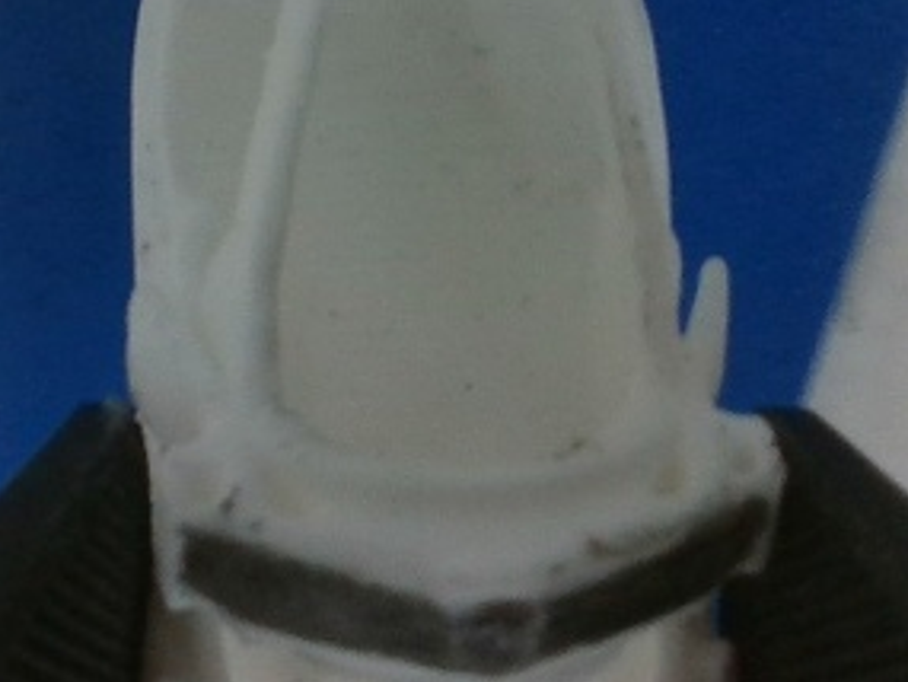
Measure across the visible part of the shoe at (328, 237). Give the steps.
True span ≈ 5.7 cm
Endpoints: (138, 237), (673, 237)
Span in the image = 673 - 138 = 535 px
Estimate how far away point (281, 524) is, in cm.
11.3
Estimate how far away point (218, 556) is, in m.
0.113
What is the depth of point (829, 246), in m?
0.149
